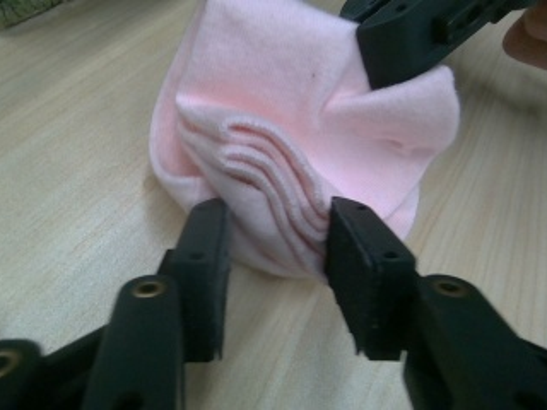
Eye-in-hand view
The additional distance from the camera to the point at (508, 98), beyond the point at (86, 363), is 16.9 centimetres.
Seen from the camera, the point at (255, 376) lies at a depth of 10.3 centimetres.
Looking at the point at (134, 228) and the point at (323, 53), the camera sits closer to the point at (323, 53).
